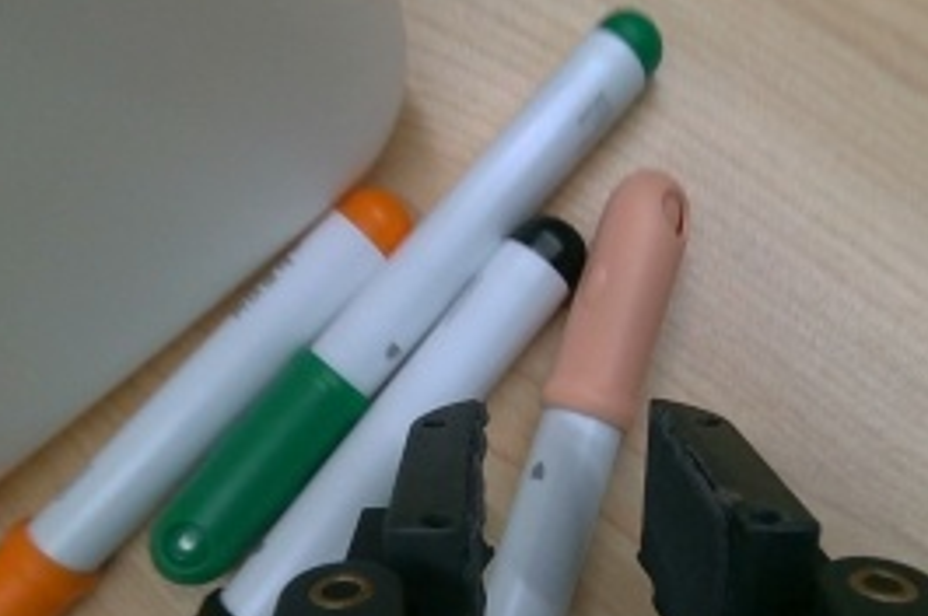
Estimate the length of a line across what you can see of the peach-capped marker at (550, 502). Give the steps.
Physical span ≈ 1.3 cm
Edges: (520, 493), (593, 517)
Span in pixels = √((593 - 520)² + (517 - 493)²) = 77 px
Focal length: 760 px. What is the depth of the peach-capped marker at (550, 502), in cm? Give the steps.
Distance from the camera = focal length × physical span / span in pixels = 760 × 1.3 / 77 = 12.8 cm
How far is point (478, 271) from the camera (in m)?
0.137
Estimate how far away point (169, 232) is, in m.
0.115
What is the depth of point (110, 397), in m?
0.150
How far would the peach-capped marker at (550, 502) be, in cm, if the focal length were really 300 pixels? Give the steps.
Distance from the camera = focal length × physical span / span in pixels = 300 × 1.3 / 77 = 5.1 cm
